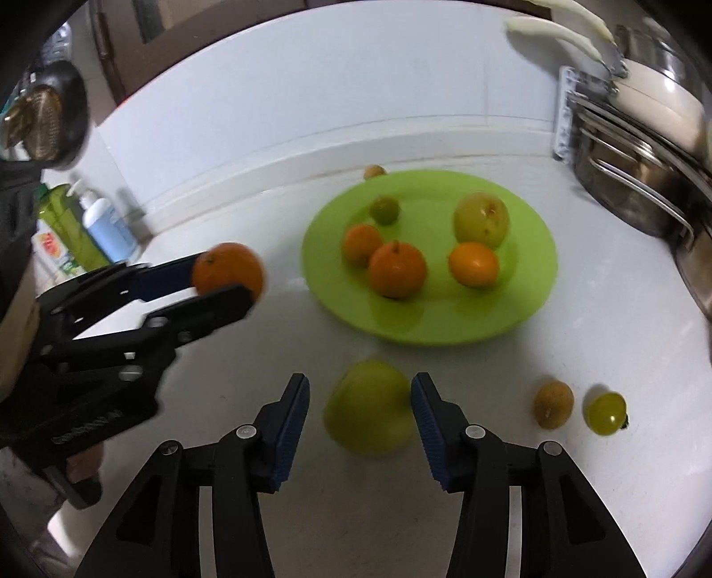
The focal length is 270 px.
the green apple @ (370, 409) depth value	110 millimeters
nearer of the orange @ (229, 267) and the spot at (486, 405)	The orange @ (229, 267)
range to the plate @ (445, 329)	163 millimeters
d(the plate @ (445, 329), the brown fruit @ (553, 405))	81 millimeters
